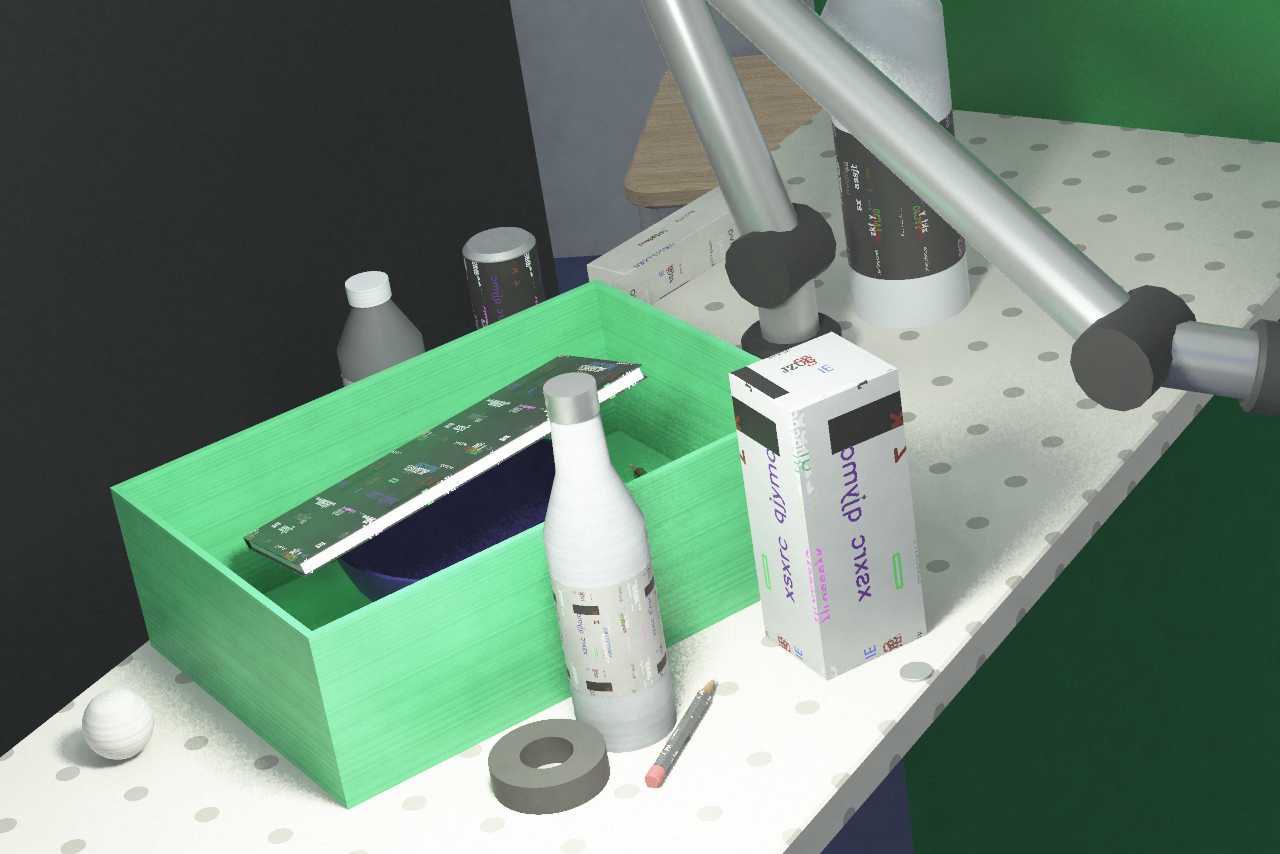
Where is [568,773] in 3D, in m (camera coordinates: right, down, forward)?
(-0.041, 0.199, 1.653)

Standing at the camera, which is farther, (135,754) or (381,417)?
(381,417)

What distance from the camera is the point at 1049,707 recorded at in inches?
108.42

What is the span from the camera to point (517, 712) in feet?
5.700

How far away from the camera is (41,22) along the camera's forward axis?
222.1 centimetres

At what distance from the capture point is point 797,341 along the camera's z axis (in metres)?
2.059

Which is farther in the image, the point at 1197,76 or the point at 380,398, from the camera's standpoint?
the point at 1197,76

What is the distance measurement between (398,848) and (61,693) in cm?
78.5

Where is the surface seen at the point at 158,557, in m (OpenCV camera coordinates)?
(-0.302, 0.082, 1.799)

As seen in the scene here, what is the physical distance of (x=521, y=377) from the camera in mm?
1906

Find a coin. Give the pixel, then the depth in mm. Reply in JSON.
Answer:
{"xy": [916, 671], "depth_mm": 1726}

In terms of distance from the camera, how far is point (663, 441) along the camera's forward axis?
199.9 centimetres

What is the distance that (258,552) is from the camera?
182.7cm

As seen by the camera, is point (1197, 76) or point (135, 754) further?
point (1197, 76)

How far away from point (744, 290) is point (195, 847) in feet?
1.986

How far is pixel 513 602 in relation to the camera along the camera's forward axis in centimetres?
170.8

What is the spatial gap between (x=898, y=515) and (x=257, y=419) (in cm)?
93.4

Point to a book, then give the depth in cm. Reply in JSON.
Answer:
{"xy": [426, 468], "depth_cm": 177.5}

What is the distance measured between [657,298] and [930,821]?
890 mm
